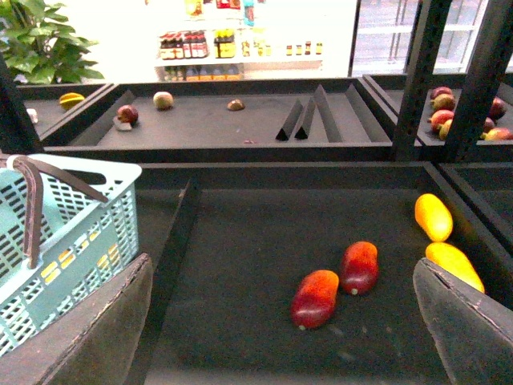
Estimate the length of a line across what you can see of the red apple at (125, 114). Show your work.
Real size ≈ 7.9 cm
Edges: (117, 114), (138, 114)
Apparent size = 138 − 117 = 21 px
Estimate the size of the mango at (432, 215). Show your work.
Real size ≈ 11.1 cm
Edges: (418, 198), (449, 236)
Apparent size = √((449 − 418)² + (236 − 198)²) = 49 px
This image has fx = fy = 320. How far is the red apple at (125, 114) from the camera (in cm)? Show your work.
Distance from the camera = focal length × real size / apparent size = 320 × 7.9 / 21 = 120.4 cm
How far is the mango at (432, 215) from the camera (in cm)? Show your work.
Distance from the camera = focal length × real size / apparent size = 320 × 11.1 / 49 = 72.5 cm
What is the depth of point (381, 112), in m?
1.163
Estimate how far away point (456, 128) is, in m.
0.806
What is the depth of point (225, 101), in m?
1.480
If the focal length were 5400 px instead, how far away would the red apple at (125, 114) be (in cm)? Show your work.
Distance from the camera = focal length × real size / apparent size = 5400 × 7.9 / 21 = 2031.4 cm
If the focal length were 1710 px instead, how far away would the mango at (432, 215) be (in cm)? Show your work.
Distance from the camera = focal length × real size / apparent size = 1710 × 11.1 / 49 = 387.4 cm
